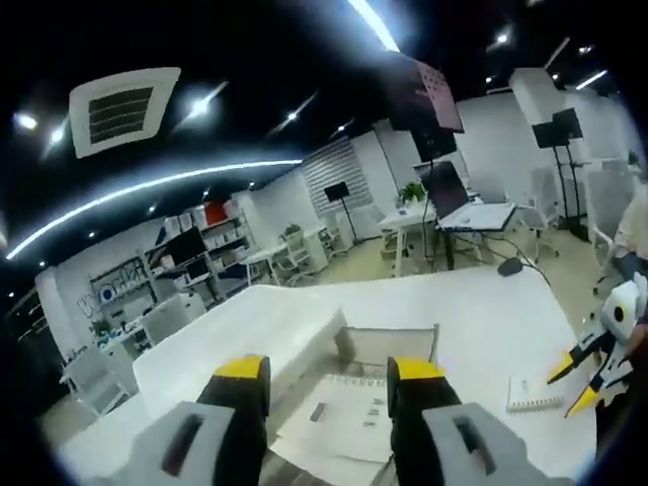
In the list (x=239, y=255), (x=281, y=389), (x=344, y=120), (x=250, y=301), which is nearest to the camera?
(x=281, y=389)

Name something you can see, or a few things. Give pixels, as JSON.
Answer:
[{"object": "notebook", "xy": [534, 394]}]

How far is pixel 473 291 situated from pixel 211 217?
5463 millimetres

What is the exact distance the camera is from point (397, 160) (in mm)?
4252

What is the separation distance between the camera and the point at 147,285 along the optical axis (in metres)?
3.26

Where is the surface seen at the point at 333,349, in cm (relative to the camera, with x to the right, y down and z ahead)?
(0.6, 10.4, 22.3)

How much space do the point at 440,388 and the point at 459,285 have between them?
61.9 centimetres

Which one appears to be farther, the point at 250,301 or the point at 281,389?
the point at 250,301

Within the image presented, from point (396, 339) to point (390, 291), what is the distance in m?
0.55

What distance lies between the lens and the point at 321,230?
4222 millimetres

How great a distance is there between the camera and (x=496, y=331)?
331 millimetres

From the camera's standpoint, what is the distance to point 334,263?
14.001ft

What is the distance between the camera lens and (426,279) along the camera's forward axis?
2.269ft

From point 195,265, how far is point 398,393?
10.473 feet

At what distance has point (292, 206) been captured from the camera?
225.18 inches

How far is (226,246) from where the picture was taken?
5.03m

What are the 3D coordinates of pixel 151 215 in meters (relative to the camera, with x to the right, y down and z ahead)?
(-4.104, -0.973, 3.621)

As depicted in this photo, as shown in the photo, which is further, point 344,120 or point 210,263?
point 210,263
